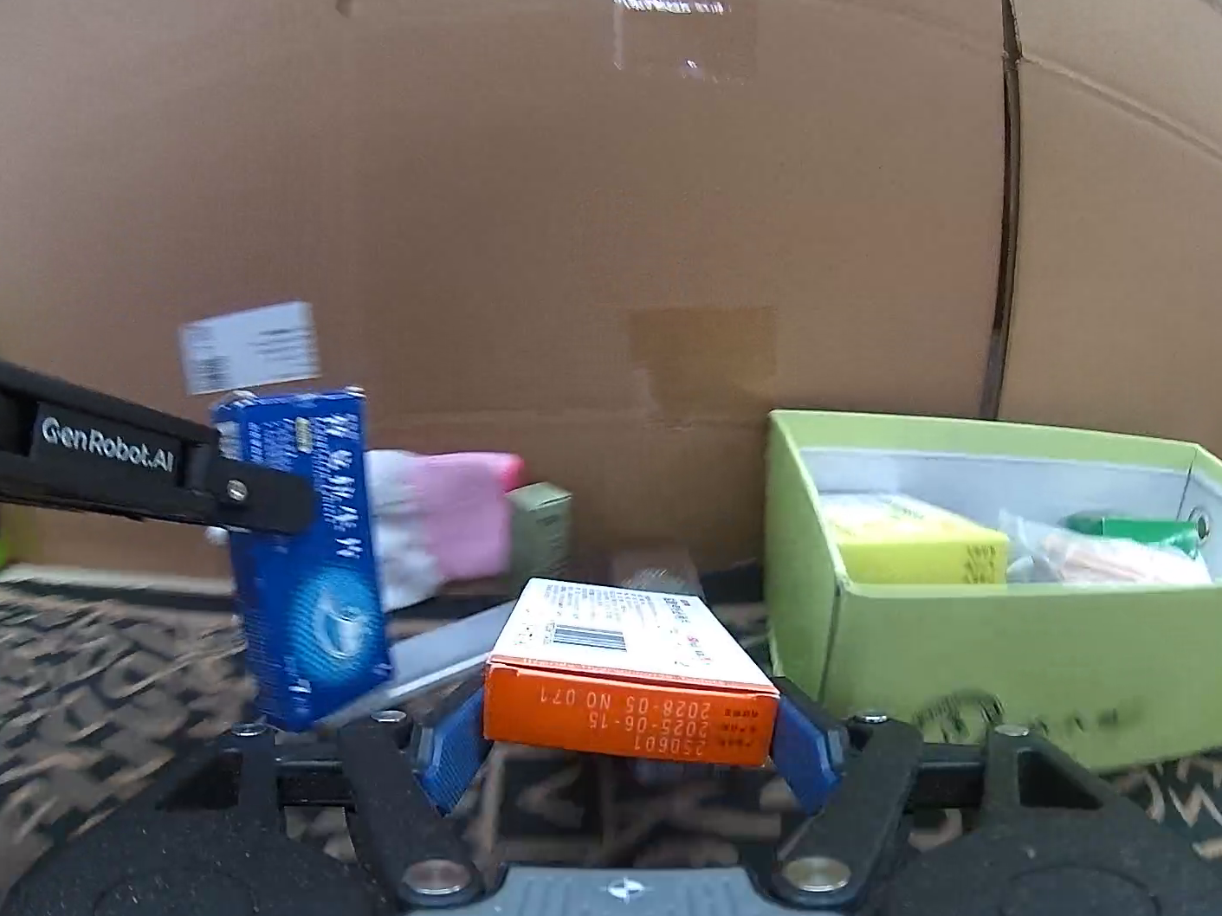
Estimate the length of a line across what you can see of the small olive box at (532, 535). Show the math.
Physical size ≈ 3.0 cm
Endpoints: (511, 535), (571, 535)
Size in pixels = 571 − 511 = 60 px
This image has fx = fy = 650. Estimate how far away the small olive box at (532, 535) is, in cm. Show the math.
Depth = focal length × physical size ÷ size in pixels = 650 × 3.0 ÷ 60 = 32.5 cm
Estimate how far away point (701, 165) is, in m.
0.260
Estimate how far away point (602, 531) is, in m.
0.335
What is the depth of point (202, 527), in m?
0.329
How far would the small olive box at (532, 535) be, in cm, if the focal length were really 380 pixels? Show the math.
Depth = focal length × physical size ÷ size in pixels = 380 × 3.0 ÷ 60 = 19.0 cm
